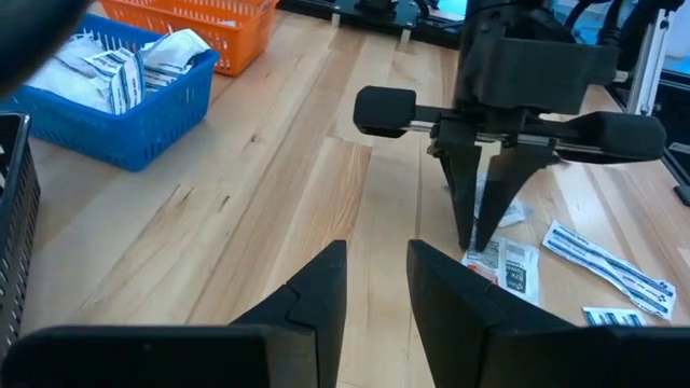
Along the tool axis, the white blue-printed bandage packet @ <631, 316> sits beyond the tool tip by 101 mm.
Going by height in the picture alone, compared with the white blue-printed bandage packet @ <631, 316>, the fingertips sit higher.
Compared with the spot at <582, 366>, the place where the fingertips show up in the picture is higher.
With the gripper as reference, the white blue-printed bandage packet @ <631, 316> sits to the right.
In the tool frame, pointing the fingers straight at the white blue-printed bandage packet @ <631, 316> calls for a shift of 186 mm to the right and 104 mm down.
